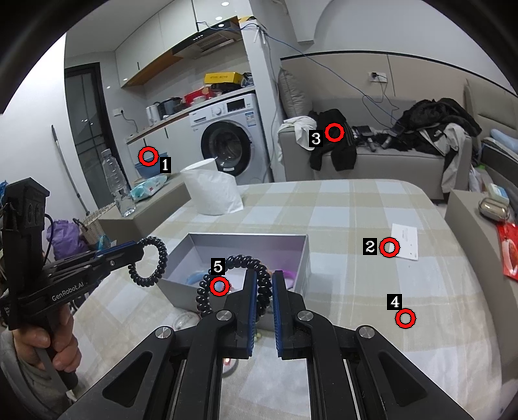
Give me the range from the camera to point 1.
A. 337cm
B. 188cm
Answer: B
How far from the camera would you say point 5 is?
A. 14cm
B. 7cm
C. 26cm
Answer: C
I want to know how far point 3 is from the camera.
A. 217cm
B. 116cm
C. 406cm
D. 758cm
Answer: B
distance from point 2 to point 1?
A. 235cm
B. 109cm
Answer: A
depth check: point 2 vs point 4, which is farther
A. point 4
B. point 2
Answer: B
